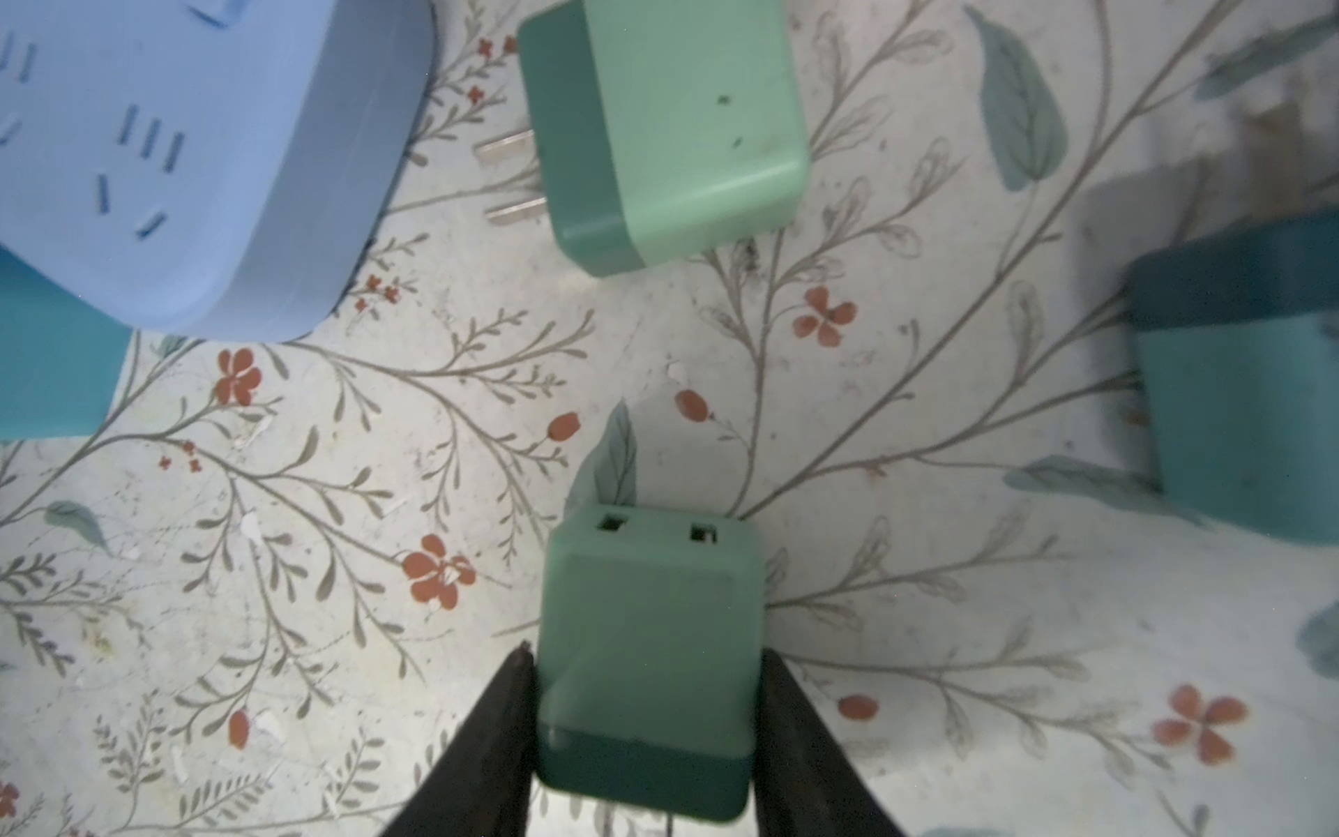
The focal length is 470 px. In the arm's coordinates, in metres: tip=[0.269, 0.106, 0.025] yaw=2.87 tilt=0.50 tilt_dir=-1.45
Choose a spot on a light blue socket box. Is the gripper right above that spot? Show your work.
Light blue socket box: at (180, 167)
Spot straight below the gripper: (639, 675)
Error right in the picture ≈ -0.088 m
Error up in the picture ≈ 0.095 m
Picture right, in the arm's axes = (cos(yaw), sin(yaw)) = (cos(2.87), sin(2.87)) = (-0.963, 0.268)
Picture up, in the arm's axes = (-sin(yaw), cos(yaw)) = (-0.268, -0.963)
Move = error right * picture right + error up * picture up = -0.088 * (-0.963, 0.268) + 0.095 * (-0.268, -0.963) = (0.059, -0.115) m
New position = tip + move = (0.269, 0.106) + (0.059, -0.115) = (0.328, -0.009) m
Length of the move = sqrt(0.059^2 + (-0.115)^2) = 0.129 m
Lined up (within 0.02 m)? 0.129 >= 0.02, so no
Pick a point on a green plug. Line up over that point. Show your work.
Green plug: at (649, 609)
Spot straight below the gripper: (639, 675)
Error right in the picture ≈ 0.003 m
Error up in the picture ≈ 0.018 m
Picture right, in the arm's axes = (cos(yaw), sin(yaw)) = (cos(2.87), sin(2.87)) = (-0.963, 0.268)
Picture up, in the arm's axes = (-sin(yaw), cos(yaw)) = (-0.268, -0.963)
Move = error right * picture right + error up * picture up = 0.003 * (-0.963, 0.268) + 0.018 * (-0.268, -0.963) = (-0.008, -0.017) m
New position = tip + move = (0.269, 0.106) + (-0.008, -0.017) = (0.261, 0.089) m
Length of the move = sqrt((-0.008)^2 + (-0.017)^2) = 0.019 m
Already lined up (within 0.02 m)? 0.019 < 0.02, so yes
